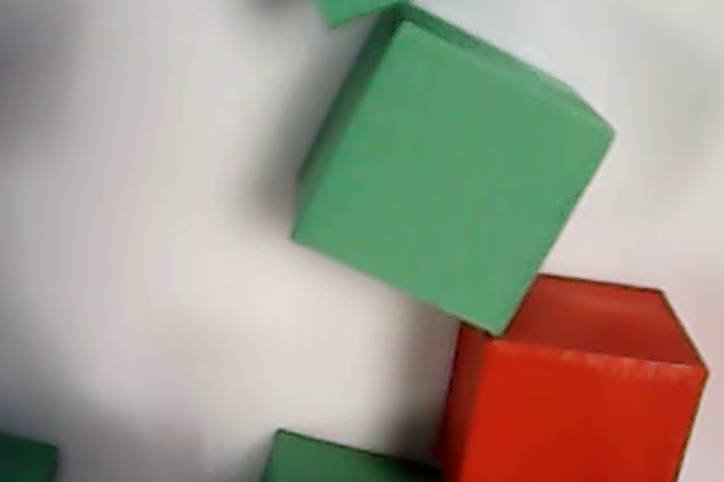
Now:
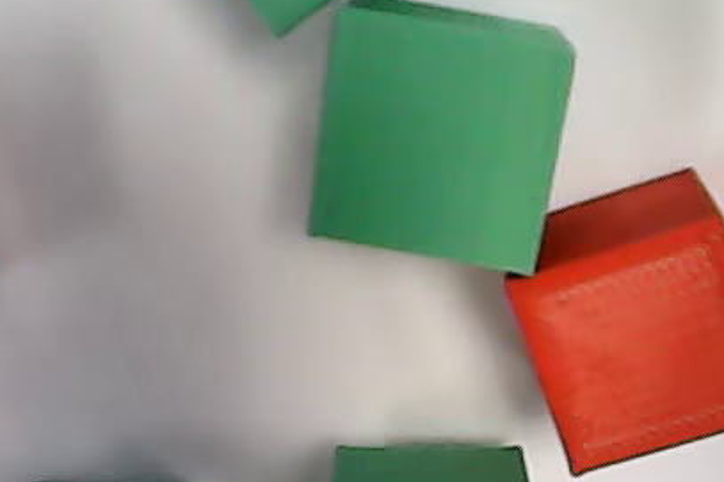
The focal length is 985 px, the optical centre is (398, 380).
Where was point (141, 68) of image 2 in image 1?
[137, 0]
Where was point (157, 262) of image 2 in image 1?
[90, 212]
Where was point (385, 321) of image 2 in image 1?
[313, 332]
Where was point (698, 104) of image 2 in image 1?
[688, 195]
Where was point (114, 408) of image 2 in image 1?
[0, 355]
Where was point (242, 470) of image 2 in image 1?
[120, 450]
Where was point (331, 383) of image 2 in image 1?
[239, 382]
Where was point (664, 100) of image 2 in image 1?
[658, 183]
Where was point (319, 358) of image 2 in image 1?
[233, 354]
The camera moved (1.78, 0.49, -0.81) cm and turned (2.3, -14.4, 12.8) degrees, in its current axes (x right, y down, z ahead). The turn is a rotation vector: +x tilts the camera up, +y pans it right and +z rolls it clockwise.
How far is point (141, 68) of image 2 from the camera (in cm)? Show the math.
Same point in image 1: (137, 0)
Lens distortion: too large to triangulate
Depth by eye ≈ 9.9 cm
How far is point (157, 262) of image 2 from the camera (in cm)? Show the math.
Same point in image 1: (90, 212)
Lens distortion: too large to triangulate
Depth by eye ≈ 10.8 cm
